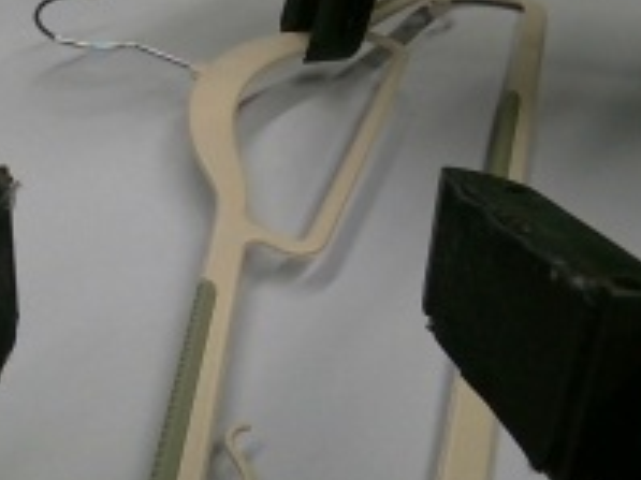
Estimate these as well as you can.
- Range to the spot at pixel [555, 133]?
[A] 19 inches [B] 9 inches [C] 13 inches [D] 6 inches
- C
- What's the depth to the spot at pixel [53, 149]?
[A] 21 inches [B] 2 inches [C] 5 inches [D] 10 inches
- D
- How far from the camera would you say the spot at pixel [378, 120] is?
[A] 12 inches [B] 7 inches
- A
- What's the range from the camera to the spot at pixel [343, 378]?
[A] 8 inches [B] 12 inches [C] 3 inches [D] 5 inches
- A
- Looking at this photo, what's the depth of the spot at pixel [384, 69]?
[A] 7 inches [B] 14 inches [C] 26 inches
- B
